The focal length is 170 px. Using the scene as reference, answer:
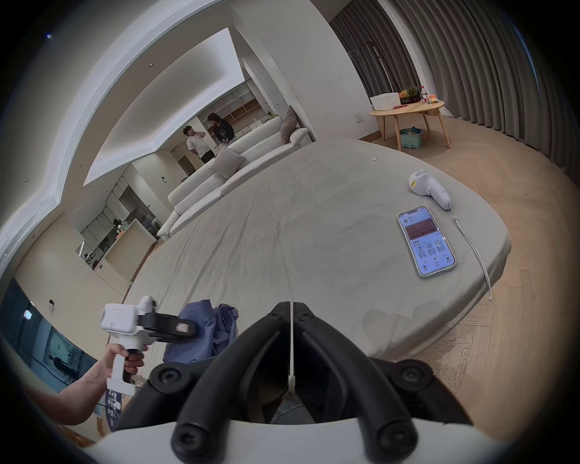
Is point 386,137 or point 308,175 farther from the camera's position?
point 386,137

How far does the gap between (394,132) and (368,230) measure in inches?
86.18

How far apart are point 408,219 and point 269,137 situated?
244.1cm

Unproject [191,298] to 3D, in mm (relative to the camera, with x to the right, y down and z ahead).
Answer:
(-318, 215, 472)

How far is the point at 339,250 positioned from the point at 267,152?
2.30 m

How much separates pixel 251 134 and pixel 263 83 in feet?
5.41

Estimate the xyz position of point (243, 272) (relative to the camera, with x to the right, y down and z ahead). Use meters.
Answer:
(-0.123, 0.108, 0.442)

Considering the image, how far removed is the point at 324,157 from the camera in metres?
0.74

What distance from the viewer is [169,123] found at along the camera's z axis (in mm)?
4012

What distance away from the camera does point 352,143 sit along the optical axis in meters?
0.71

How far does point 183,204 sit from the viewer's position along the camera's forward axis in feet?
8.41

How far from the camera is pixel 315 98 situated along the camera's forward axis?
144.2 centimetres

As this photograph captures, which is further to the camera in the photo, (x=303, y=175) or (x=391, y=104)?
(x=391, y=104)

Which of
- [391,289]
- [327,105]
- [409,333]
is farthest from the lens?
[327,105]

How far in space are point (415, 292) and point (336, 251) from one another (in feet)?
0.58

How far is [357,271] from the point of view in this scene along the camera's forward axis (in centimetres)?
29.4

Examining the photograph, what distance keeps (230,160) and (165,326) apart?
2.44 m

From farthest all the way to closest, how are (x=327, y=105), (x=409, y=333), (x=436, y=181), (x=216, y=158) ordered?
(x=216, y=158)
(x=327, y=105)
(x=436, y=181)
(x=409, y=333)

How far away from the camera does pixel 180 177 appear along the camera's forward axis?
5689 millimetres

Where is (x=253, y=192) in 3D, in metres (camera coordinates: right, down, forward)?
(-0.190, -0.202, 0.867)

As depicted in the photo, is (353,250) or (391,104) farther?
(391,104)

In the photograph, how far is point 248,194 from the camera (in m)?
0.89

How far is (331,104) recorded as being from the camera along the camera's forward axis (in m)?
1.49
